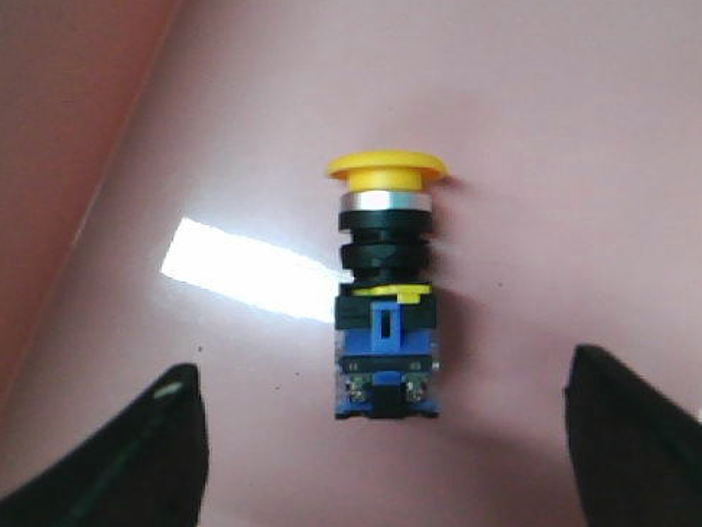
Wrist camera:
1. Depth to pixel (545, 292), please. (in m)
about 0.240 m
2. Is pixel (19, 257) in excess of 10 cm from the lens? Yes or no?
yes
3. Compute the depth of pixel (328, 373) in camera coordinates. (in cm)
about 24.0 cm
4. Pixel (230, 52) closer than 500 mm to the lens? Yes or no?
yes
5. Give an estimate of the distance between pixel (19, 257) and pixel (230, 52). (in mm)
about 97 mm
